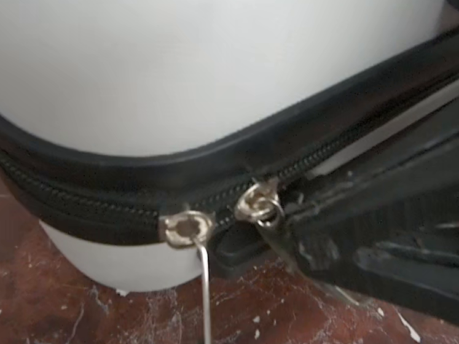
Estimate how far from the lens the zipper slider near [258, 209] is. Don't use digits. Eleven centimetres
